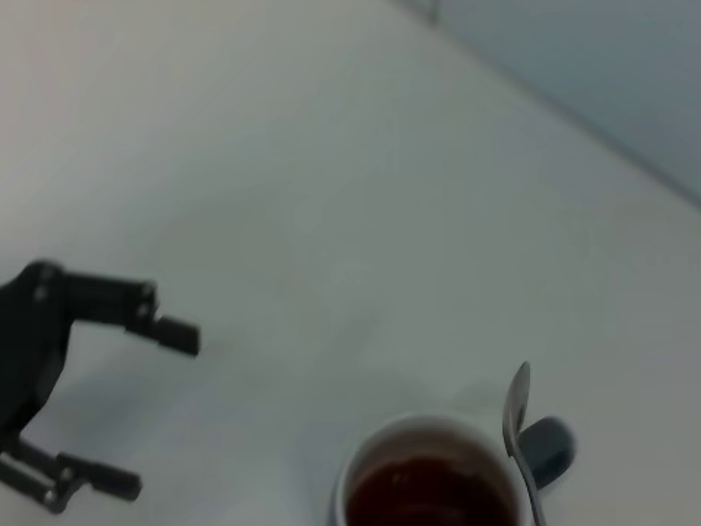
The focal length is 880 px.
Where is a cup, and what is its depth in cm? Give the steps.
Position in the image: (409, 437)
Edges: (332, 511), (529, 511)
Size in the image = 529 − 332 = 197 px
Real size ≈ 7.9 cm
Depth = focal length × real size / size in the image = 880 × 7.9 / 197 = 35.3 cm
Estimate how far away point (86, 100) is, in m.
0.584
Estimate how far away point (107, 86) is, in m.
0.590
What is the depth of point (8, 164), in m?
0.558
